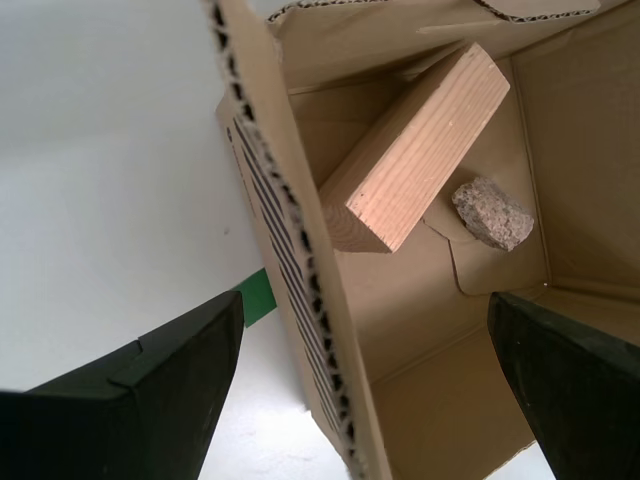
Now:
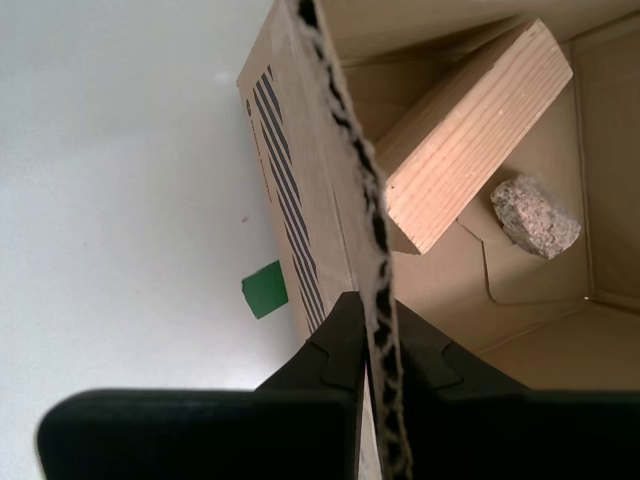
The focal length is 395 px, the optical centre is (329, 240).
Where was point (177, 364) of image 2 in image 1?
hidden
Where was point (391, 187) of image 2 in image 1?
[361, 194]
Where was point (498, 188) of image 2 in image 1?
[458, 190]
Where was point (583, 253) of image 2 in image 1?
[539, 243]
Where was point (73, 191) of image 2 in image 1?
[69, 218]
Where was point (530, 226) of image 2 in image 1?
[489, 222]
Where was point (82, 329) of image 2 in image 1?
[84, 347]
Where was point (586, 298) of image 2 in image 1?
[545, 284]
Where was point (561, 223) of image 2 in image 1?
[516, 217]
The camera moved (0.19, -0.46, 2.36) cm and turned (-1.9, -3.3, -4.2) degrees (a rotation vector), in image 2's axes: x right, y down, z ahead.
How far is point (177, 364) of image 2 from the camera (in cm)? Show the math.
In image 1: hidden, so can't triangulate
Depth ≈ 23.9 cm
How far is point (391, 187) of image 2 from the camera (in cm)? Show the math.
In image 1: (361, 194)
Lens distortion: small
Without the rotation = (361, 194) rotated by (1.9, 3.3, 4.2) degrees = (388, 184)
Shift in x = 388 − 391 = -3 px, too small to triangulate
Depth ≈ 18.3 cm
